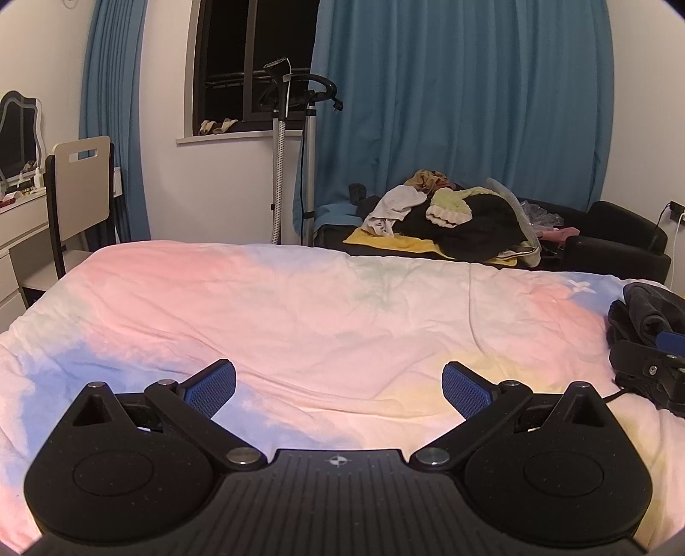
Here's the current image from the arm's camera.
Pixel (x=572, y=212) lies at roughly one hundred thirty-eight centimetres from the camera.
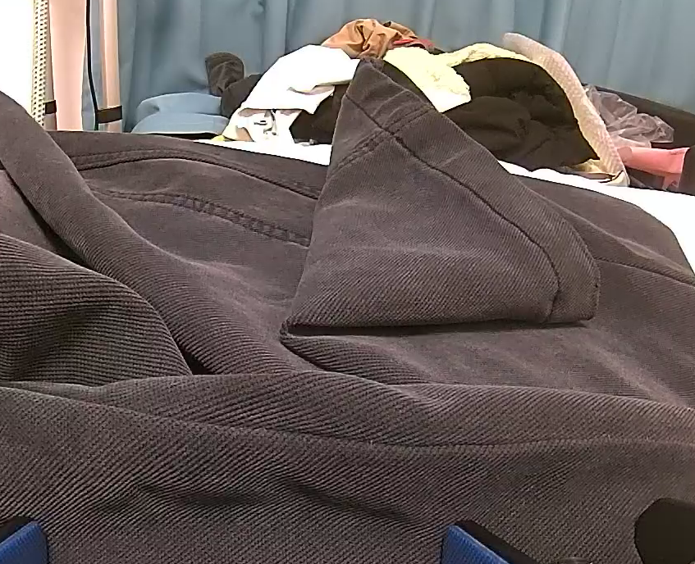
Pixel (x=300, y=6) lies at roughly one hundred twenty-seven centimetres from the camera.
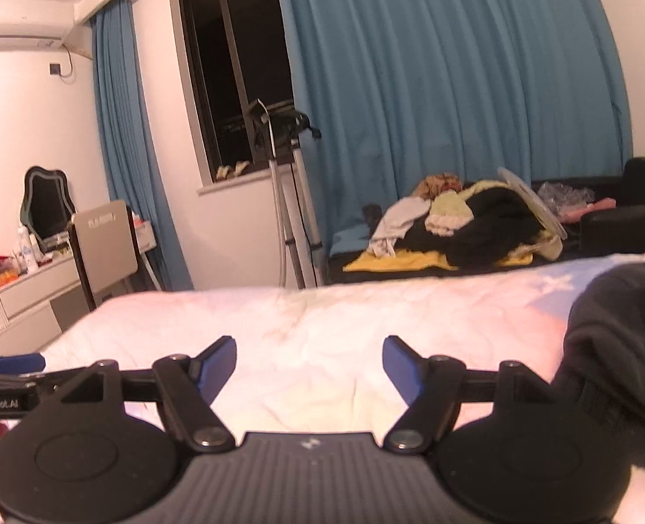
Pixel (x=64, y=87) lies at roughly one hundred thirty-eight centimetres from the camera.
